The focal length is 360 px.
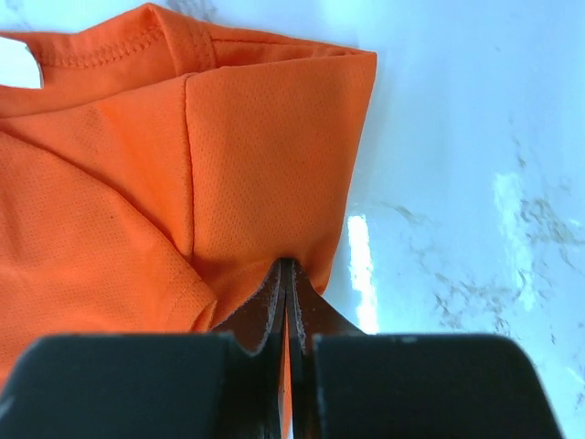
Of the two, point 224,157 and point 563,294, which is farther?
point 563,294

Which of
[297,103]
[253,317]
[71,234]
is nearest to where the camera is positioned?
[253,317]

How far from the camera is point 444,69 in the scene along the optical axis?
13.6 centimetres

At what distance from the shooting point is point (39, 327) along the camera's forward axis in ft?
0.525

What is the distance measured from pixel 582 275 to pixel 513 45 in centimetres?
10.0

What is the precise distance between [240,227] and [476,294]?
0.106 meters

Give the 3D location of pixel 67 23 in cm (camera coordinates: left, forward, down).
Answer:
(8.7, 13.7, -7.6)

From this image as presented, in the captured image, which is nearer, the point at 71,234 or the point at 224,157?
the point at 224,157

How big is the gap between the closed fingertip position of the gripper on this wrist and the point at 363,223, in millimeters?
38

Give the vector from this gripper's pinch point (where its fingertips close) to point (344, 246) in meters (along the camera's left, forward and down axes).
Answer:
(-0.024, 0.003, -0.010)

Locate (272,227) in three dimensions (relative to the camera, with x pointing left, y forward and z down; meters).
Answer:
(0.007, 0.136, 0.003)

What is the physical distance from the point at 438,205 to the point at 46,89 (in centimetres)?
16.5

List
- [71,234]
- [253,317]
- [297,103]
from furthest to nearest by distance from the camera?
[71,234], [297,103], [253,317]

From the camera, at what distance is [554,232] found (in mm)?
147

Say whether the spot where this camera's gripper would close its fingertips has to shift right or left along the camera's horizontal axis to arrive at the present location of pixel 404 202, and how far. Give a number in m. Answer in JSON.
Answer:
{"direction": "right", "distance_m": 0.049}

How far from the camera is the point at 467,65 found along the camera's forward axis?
0.443 feet

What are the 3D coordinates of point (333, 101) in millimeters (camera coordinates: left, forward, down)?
(-15, 129, -43)

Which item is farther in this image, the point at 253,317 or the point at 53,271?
the point at 53,271

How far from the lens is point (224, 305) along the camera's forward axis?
0.483ft

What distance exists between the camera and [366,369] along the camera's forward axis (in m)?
0.032

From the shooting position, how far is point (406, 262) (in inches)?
5.99

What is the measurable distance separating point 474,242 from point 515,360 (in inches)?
5.09

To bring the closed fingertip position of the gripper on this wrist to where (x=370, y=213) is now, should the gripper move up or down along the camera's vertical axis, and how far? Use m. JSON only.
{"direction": "up", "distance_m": 0.024}

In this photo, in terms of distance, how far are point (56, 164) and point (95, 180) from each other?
1.7 centimetres

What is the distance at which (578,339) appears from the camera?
0.157 meters

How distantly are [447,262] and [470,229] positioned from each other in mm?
17

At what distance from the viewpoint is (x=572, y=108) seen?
0.137m
